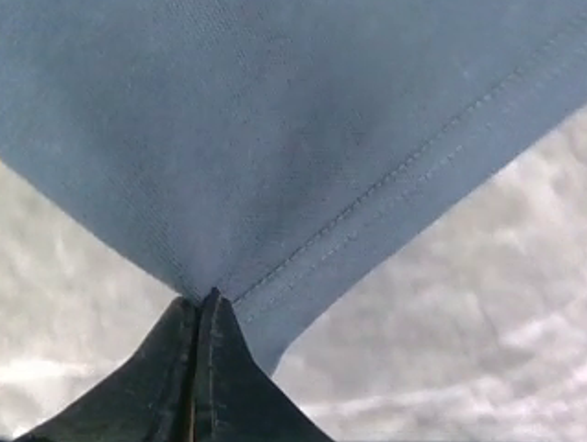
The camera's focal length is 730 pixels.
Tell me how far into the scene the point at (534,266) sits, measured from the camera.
About 0.212 m
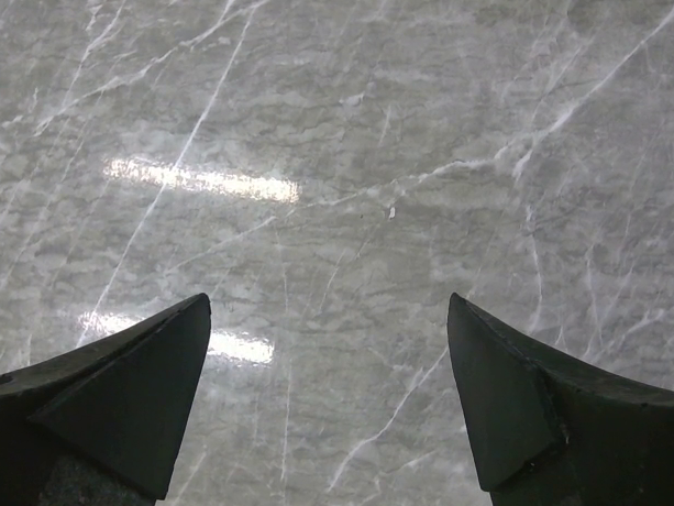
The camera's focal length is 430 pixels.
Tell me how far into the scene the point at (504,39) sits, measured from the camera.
About 0.289 m
